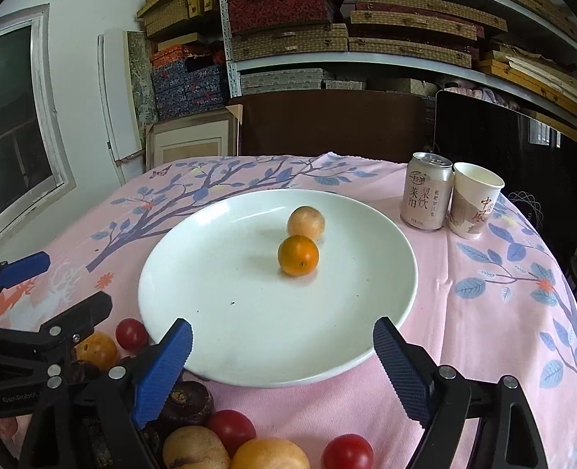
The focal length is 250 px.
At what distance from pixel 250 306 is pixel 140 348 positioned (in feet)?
0.344

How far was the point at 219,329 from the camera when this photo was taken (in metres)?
0.187

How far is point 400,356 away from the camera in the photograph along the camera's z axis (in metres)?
0.077

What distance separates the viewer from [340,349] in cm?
15.8

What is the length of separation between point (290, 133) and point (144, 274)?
101.6cm

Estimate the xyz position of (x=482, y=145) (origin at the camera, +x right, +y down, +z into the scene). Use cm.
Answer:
(75.5, -36.3, 72.1)

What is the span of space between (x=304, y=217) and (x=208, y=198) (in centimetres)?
22.1

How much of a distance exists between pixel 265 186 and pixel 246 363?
0.323 m

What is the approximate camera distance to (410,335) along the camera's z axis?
17.4cm

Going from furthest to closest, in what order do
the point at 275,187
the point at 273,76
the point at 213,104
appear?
the point at 213,104 > the point at 273,76 > the point at 275,187

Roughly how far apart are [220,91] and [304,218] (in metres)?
1.233

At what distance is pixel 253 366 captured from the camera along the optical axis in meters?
0.157

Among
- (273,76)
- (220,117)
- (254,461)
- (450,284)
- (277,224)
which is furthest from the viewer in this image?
(220,117)

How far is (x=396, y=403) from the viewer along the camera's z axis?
130 mm

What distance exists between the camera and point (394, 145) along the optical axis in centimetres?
95.1

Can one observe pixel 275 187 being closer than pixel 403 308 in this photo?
No

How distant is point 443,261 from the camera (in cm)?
24.0

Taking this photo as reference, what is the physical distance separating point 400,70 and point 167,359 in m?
1.266

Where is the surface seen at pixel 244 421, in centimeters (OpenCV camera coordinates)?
(-2.5, 10.9, 11.5)

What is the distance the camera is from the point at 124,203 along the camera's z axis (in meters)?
0.441

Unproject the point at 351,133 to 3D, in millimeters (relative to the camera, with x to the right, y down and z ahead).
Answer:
(270, -435, 993)

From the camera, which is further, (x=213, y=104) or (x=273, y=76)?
(x=213, y=104)

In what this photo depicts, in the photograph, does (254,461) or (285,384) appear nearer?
(254,461)
